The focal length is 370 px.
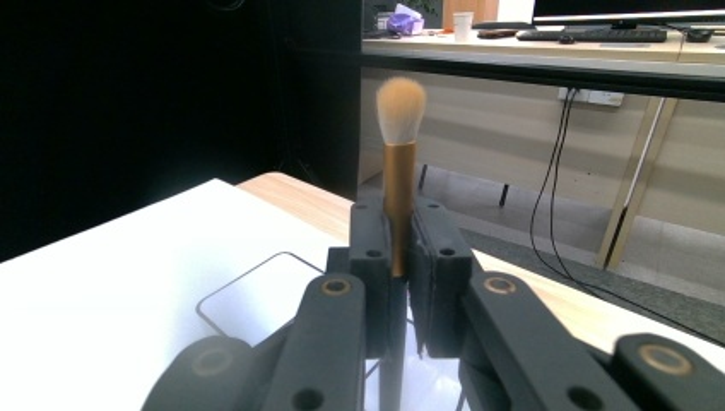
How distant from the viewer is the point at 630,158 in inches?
43.96

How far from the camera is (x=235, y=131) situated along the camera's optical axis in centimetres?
141.9

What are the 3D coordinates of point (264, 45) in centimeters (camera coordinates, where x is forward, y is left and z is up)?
(137.0, 36.1, 58.8)

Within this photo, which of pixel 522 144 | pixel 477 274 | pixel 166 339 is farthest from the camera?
pixel 522 144

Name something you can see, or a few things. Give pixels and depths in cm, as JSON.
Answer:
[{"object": "brush", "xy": [399, 172], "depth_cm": 9.0}]

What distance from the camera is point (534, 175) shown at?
131.3 centimetres

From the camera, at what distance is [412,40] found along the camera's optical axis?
1.438m

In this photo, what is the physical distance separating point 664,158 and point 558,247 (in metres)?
0.502

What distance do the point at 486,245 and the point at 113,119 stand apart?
1360 millimetres

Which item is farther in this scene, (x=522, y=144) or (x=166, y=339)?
(x=522, y=144)

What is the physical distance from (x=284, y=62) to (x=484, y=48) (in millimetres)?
708

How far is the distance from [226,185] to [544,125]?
107.7cm

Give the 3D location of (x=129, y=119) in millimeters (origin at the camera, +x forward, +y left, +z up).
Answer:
(1117, 704, 259)

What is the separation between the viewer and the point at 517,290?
67mm

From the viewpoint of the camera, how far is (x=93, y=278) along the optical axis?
1.207 ft

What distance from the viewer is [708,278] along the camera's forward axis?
4.151 feet

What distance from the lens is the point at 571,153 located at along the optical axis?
120.7 centimetres

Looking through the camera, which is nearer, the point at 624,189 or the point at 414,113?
the point at 414,113
